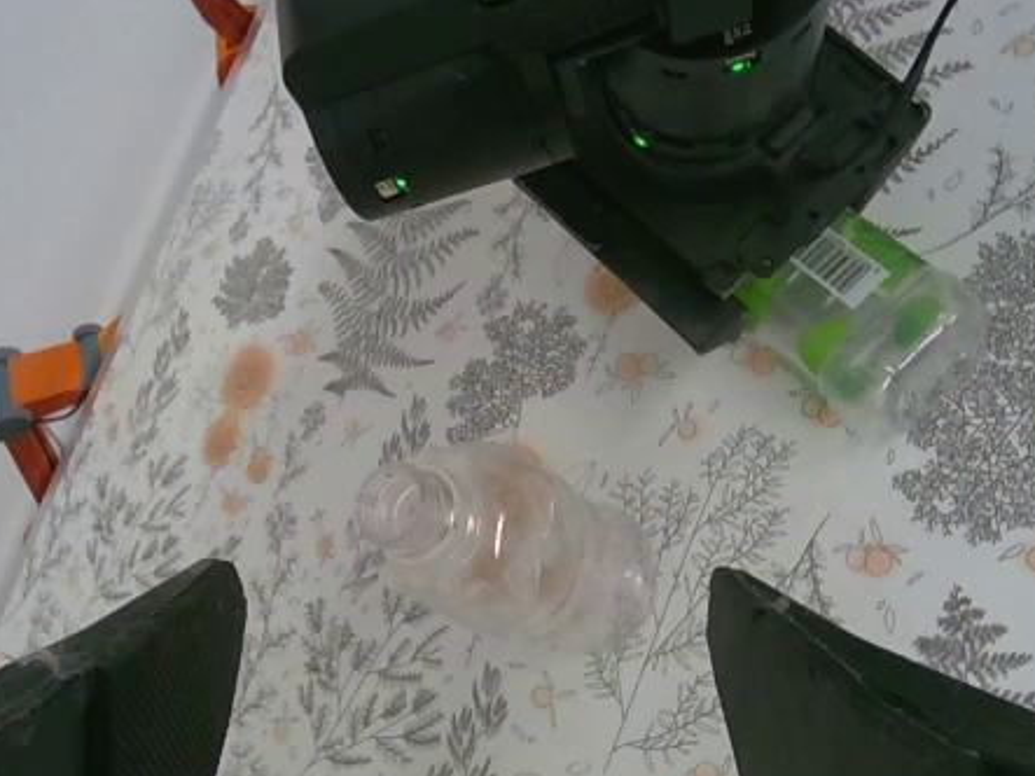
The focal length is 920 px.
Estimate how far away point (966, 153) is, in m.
0.36
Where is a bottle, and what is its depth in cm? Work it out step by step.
Position in the image: (879, 330)
Edges: (804, 381), (923, 259)
Size in the image = √((923 - 804)² + (381 - 259)²) = 170 px
Physical size ≈ 5.6 cm
Depth = focal length · physical size / size in the image = 920 · 5.6 / 170 = 30.3 cm
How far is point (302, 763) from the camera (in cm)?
46.0
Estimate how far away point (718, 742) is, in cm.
36.0
